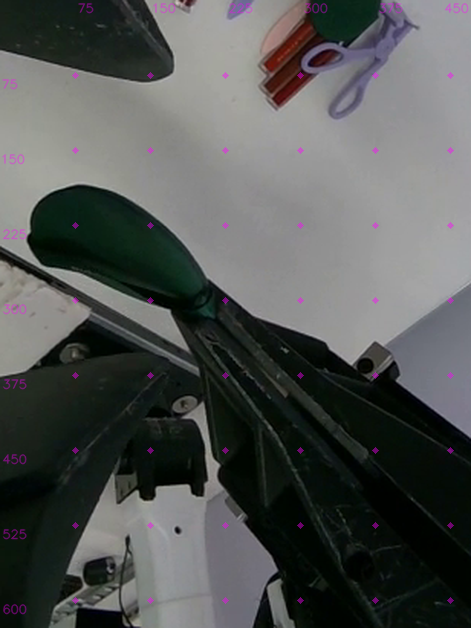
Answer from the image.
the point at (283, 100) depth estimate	45 centimetres
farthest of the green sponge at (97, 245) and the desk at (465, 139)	the desk
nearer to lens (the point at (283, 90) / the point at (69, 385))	the point at (69, 385)
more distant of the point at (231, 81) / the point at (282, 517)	the point at (231, 81)
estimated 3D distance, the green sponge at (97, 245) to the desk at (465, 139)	49 centimetres
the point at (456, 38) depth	46 centimetres
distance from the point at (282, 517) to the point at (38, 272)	39 centimetres
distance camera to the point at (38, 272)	52 centimetres
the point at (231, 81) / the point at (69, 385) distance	37 centimetres
